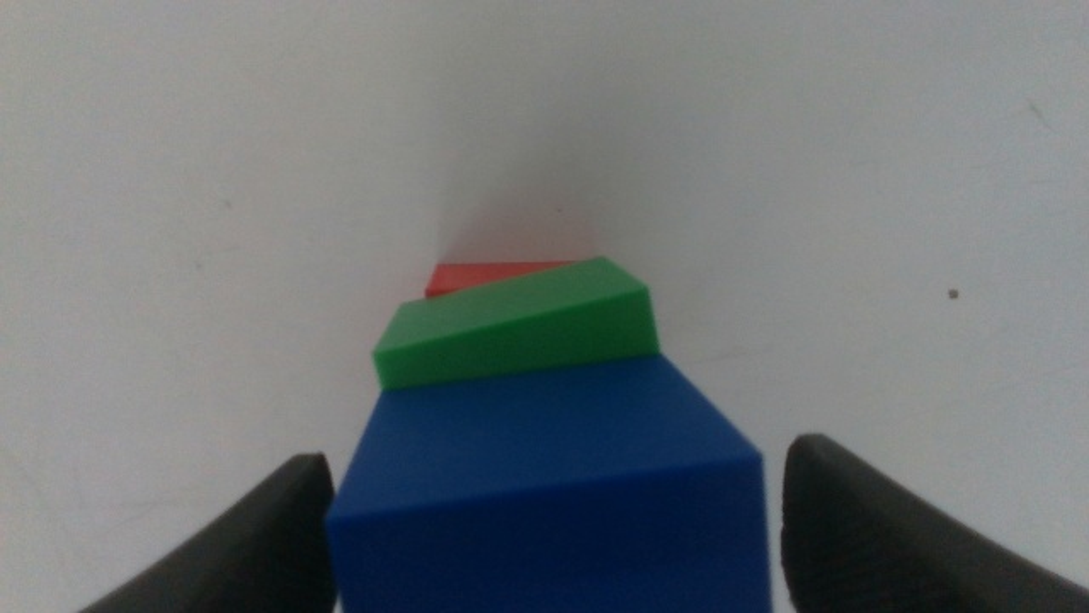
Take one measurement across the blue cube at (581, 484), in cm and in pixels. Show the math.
True size ≈ 5.9 cm
Edges: (342, 484), (763, 484)
Apparent size = 763 - 342 = 421 px
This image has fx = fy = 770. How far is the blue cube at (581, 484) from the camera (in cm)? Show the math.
Distance from the camera = focal length * true size / apparent size = 770 * 5.9 / 421 = 10.8 cm
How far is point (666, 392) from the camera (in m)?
0.14
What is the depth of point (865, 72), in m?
0.23
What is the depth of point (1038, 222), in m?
0.24
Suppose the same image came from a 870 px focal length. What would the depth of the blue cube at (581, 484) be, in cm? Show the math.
Distance from the camera = focal length * true size / apparent size = 870 * 5.9 / 421 = 12.2 cm
